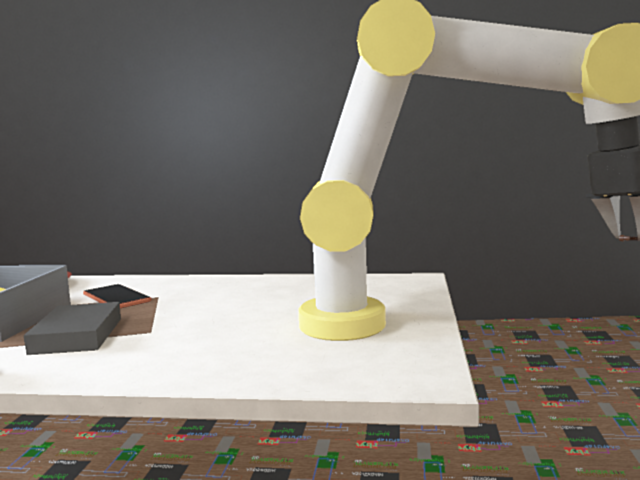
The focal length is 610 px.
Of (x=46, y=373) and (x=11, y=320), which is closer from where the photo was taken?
(x=46, y=373)

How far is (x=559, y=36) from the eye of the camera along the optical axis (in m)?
0.817

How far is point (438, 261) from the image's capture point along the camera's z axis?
11.444ft

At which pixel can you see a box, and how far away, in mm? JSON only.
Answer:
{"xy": [73, 329], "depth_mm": 881}

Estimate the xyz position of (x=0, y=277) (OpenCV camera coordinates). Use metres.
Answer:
(-0.595, 0.070, 1.133)

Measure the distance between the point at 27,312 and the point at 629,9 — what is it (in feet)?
10.946

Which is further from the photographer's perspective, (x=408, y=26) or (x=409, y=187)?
(x=409, y=187)

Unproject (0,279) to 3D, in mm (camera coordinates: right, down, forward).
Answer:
(-595, 74, 1134)

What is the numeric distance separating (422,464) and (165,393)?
1.551 metres

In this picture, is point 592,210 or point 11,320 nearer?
point 11,320

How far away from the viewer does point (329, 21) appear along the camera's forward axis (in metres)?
3.270

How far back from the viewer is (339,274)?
886mm

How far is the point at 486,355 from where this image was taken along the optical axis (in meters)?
3.003

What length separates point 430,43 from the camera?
0.803m

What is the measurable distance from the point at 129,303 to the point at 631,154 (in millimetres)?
846

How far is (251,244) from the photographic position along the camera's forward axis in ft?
11.502

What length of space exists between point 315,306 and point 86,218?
114.66 inches

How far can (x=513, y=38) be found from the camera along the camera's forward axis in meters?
0.813
